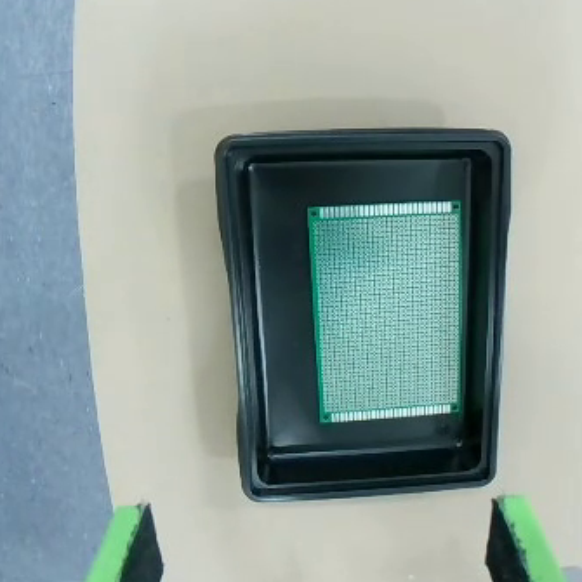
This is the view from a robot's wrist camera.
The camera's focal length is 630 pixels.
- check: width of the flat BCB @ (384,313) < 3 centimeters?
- No.
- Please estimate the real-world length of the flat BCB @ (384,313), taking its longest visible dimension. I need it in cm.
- About 11.8 centimeters.
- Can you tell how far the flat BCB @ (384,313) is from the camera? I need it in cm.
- About 33.0 centimeters.
